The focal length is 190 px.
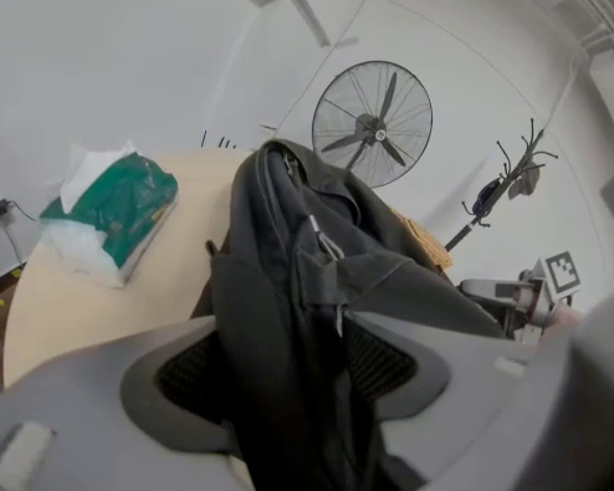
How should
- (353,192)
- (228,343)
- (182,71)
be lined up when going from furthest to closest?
(182,71)
(353,192)
(228,343)

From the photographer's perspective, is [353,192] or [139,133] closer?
[353,192]

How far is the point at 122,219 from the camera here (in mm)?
121

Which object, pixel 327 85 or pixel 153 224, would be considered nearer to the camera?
pixel 153 224

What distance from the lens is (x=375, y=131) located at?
926 millimetres

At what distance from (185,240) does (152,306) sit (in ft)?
0.306

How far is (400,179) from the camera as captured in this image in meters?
1.373

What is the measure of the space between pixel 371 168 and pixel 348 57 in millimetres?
900

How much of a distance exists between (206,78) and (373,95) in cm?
87.4

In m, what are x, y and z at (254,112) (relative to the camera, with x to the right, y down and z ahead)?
(-0.332, -0.864, 1.006)

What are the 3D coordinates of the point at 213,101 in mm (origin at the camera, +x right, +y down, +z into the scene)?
(-502, -785, 768)

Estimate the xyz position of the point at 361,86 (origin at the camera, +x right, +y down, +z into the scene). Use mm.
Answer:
(299, -807, 756)

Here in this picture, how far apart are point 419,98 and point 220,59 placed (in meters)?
1.094

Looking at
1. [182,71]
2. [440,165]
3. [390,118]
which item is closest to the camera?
[182,71]

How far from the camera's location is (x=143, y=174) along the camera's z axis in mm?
150

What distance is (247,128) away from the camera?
1.077 meters

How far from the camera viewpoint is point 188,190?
0.266 m

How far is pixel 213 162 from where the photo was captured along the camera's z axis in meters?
0.374

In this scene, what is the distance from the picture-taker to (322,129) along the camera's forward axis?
0.903 m

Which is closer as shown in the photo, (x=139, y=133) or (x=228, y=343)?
(x=228, y=343)

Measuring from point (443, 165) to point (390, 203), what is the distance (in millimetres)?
519

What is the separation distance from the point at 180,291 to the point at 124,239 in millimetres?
74

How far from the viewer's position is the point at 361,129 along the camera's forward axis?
948mm
